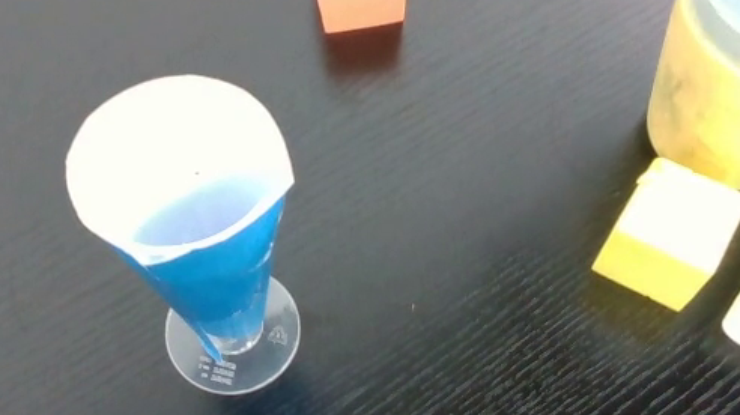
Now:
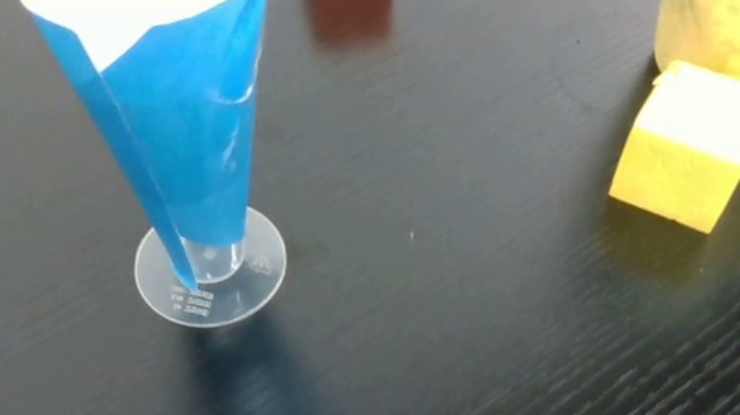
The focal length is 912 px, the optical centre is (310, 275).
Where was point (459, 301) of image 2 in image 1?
[453, 374]
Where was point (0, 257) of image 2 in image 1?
[46, 320]
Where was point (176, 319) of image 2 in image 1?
[204, 386]
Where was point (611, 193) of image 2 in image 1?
[594, 268]
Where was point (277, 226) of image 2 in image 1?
[292, 294]
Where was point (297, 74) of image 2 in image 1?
[311, 129]
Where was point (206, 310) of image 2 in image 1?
[230, 379]
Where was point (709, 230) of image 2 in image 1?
[679, 309]
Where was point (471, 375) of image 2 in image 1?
out of view
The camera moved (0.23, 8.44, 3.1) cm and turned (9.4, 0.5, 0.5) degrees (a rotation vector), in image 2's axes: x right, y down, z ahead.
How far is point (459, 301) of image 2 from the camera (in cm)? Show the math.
Same point in image 1: (453, 374)
Lens distortion: small
Corrected for the turn = (453, 374) rotated by (-9.4, -0.5, -0.5) degrees = (451, 528)
Disparity in y = 528 - 301 = 227 px
Pixels from centre = 528 - 275 = 253 px
Depth = (focal length * move down - pixels from centre * move ahead) / disparity = (912 * 8.44 - 253 * 3.1) / 227 = (7697.28 - 784.3) / 227 = 6912.98 / 227 = 30.5 cm
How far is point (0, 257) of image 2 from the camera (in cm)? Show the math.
Same point in image 1: (46, 320)
Lens distortion: small
Corrected for the turn = (46, 320) rotated by (-9.4, -0.5, -0.5) degrees = (32, 475)
Disparity in y = 475 - 257 = 218 px
Pixels from centre = 475 - 275 = 200 px
Depth = (focal length * move down - pixels from centre * move ahead) / disparity = (912 * 8.44 - 200 * 3.1) / 218 = (7697.28 - 620) / 218 = 7077.28 / 218 = 32.5 cm
